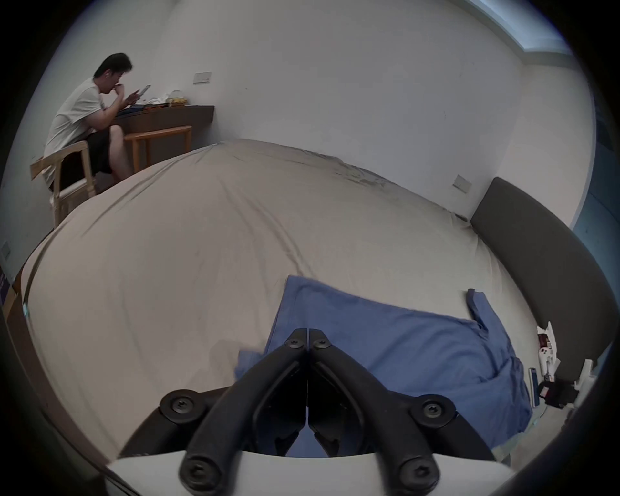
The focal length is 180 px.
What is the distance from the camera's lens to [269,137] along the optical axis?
45.02 inches

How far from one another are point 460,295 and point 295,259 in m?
0.467

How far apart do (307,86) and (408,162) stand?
858 mm

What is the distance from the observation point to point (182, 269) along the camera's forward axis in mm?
256

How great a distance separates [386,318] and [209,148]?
1.071 meters

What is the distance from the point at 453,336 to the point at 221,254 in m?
0.480

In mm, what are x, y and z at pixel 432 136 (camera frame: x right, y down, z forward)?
(850, -779, 934)

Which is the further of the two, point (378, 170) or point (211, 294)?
point (378, 170)

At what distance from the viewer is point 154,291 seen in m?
0.209

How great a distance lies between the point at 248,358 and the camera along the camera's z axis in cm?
19.1

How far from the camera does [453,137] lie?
887 millimetres

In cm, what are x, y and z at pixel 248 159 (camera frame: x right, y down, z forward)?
(-28.4, -41.2, 75.4)

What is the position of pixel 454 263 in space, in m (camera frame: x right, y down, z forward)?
(0.520, 0.051, 0.531)

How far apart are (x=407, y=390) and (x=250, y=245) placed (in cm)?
36.3

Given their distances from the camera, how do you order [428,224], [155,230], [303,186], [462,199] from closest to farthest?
[155,230], [303,186], [428,224], [462,199]

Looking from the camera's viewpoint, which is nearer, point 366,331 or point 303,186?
point 366,331

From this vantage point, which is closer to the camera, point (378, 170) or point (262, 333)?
point (262, 333)

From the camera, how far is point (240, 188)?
0.509 m

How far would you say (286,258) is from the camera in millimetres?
339

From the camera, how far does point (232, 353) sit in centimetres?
18.9

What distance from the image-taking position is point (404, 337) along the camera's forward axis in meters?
0.255

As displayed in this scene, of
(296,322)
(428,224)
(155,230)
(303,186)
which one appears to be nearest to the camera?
(296,322)

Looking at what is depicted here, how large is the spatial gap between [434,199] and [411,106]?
0.719 metres
